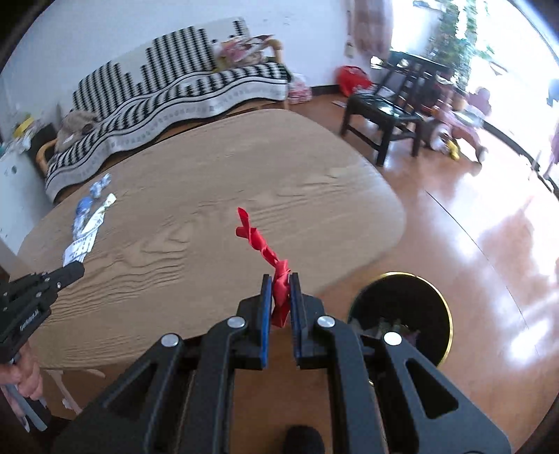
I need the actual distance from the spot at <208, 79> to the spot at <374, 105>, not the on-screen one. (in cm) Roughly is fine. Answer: Roughly 95 cm.
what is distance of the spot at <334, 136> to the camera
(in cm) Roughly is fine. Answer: Roughly 41 cm.
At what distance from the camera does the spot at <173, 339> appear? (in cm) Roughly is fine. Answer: Roughly 6 cm.
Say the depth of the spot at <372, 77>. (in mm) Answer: Roughly 1943 mm.
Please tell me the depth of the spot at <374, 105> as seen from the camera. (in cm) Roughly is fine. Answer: Roughly 101 cm.
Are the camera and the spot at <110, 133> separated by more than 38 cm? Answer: Yes.
